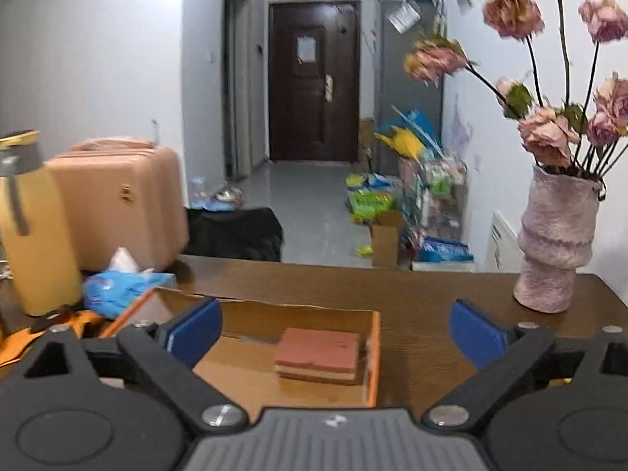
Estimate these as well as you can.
Which is nearer to the camera, would you say: the sponge or the vase?

The sponge.

Could you estimate how far the box is from the camera (inches)?

15.7 inches.

The sponge — real length (inches)?

4.1 inches.

